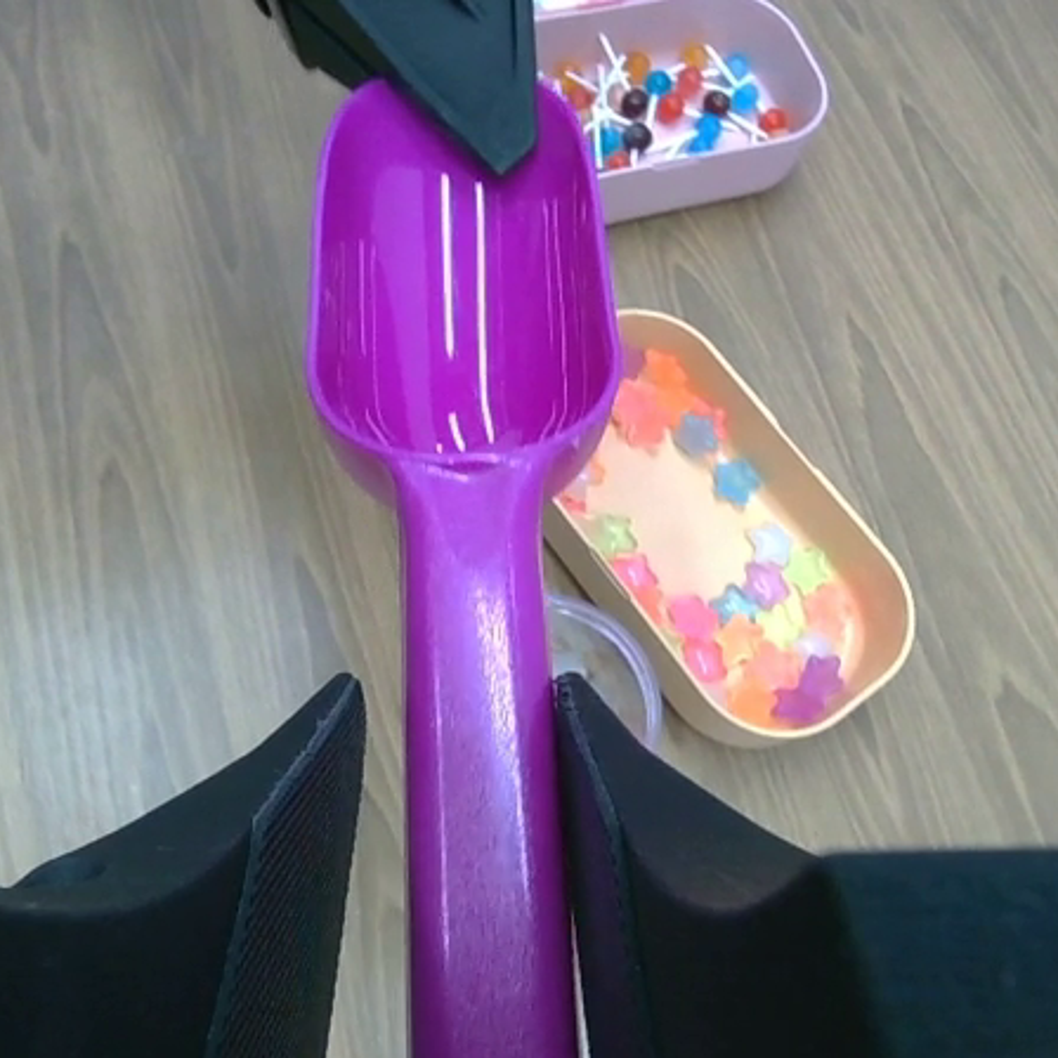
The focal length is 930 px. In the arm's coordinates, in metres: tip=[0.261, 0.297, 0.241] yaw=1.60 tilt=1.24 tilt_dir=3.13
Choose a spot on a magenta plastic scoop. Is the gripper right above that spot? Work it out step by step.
Magenta plastic scoop: at (464, 331)
Going straight down, the gripper lands at: (455, 694)
Error right in the image: about 0.003 m
Error up in the image: about 0.085 m
Image right, in the arm's axes = (cos(yaw), sin(yaw)) = (cos(1.60), sin(1.60)) = (-0.029, 1.000)
Image up, in the arm's axes = (-sin(yaw), cos(yaw)) = (-1.000, -0.029)
Move = error right * image right + error up * image up = 0.003 * (-0.029, 1.000) + 0.085 * (-1.000, -0.029) = (-0.085, 0.001) m
Goal = tip + move = (0.261, 0.297) + (-0.085, 0.001) = (0.176, 0.298) m
Length of the move = sqrt((-0.085)^2 + 0.001^2) = 0.085 m
Lined up (within 0.02 m)? 0.085 >= 0.02, so no
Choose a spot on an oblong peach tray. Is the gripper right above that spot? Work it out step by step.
Oblong peach tray: at (799, 494)
Going straight down, the gripper lands at: (455, 694)
Error right in the image: about 0.162 m
Error up in the image: about 0.135 m
Image right, in the arm's axes = (cos(yaw), sin(yaw)) = (cos(1.60), sin(1.60)) = (-0.029, 1.000)
Image up, in the arm's axes = (-sin(yaw), cos(yaw)) = (-1.000, -0.029)
Move = error right * image right + error up * image up = 0.162 * (-0.029, 1.000) + 0.135 * (-1.000, -0.029) = (-0.140, 0.158) m
Goal = tip + move = (0.261, 0.297) + (-0.140, 0.158) = (0.121, 0.455) m
Length of the move = sqrt((-0.140)^2 + 0.158^2) = 0.211 m
Lined up (within 0.02 m)? 0.211 >= 0.02, so no
